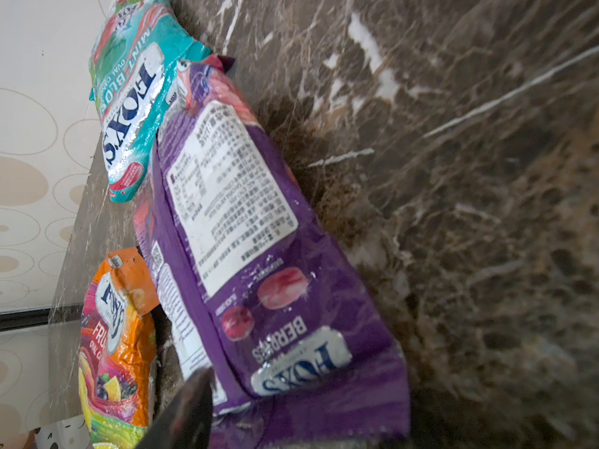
Which would a tape measure from the camera show a bigger reading for, the teal packet at x=141, y=45 or the purple snack packet at x=266, y=302?
1) the teal packet
2) the purple snack packet
Answer:
1
Going straight to the teal packet at x=141, y=45 from the purple snack packet at x=266, y=302, does the wrist move toward the image's right or left side?
1) right
2) left
Answer:
2
Suppose the image is rotated 180 degrees. Which of the teal packet at x=141, y=45 or the purple snack packet at x=266, y=302 would end up nearer the bottom edge?
1) the purple snack packet
2) the teal packet
Answer:
2
Suppose this photo were printed on window glass so it reads correctly from indoors. Seen from outdoors, is the teal packet at x=141, y=45 to the left or right of the purple snack packet at x=266, y=302?
1) left
2) right
Answer:
2
